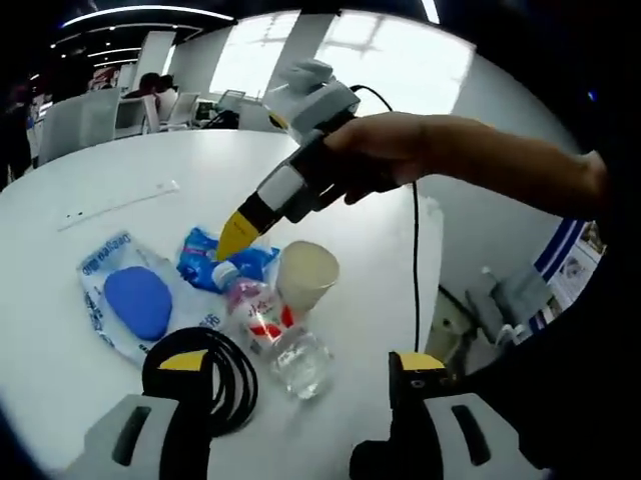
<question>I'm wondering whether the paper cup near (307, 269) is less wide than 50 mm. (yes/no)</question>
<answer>no</answer>
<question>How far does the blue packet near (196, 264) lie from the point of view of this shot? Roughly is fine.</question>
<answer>250 mm</answer>
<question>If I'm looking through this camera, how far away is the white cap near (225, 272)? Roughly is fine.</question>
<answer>239 mm</answer>
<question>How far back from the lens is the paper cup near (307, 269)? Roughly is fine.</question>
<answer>229 mm</answer>
